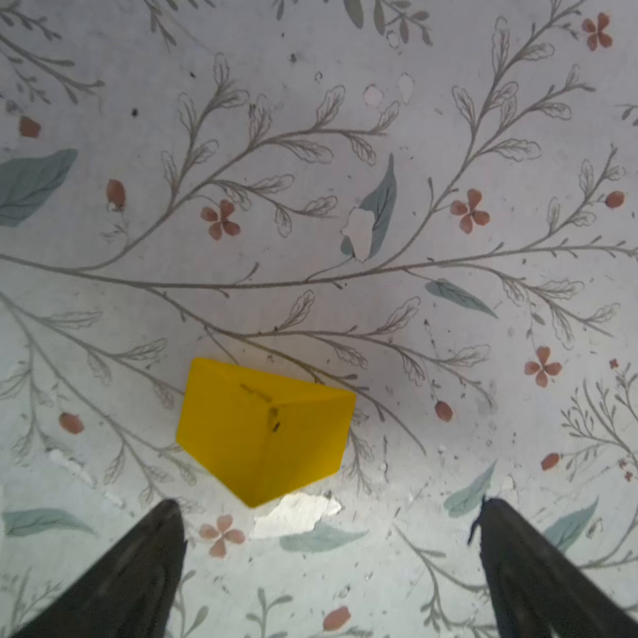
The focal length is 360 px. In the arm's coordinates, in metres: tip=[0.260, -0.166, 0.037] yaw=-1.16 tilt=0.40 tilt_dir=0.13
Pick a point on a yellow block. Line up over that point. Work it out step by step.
Yellow block: pixel (263, 428)
Where the gripper would land: (324, 476)
Offset right in the picture ≈ -0.017 m
Offset up in the picture ≈ 0.023 m
Picture right, in the arm's axes = (cos(yaw), sin(yaw)) = (cos(-1.16), sin(-1.16)) = (0.399, -0.917)
Picture up, in the arm's axes = (-sin(yaw), cos(yaw)) = (0.917, 0.399)
Move = offset right × picture right + offset up × picture up = -0.017 × (0.399, -0.917) + 0.023 × (0.917, 0.399) = (0.014, 0.025) m
Target = tip + move = (0.260, -0.166) + (0.014, 0.025) = (0.274, -0.141) m
Length of the move = √(0.014² + 0.025²) = 0.029 m
Lined up already (within 0.02 m)? 0.029 ≥ 0.02, so no
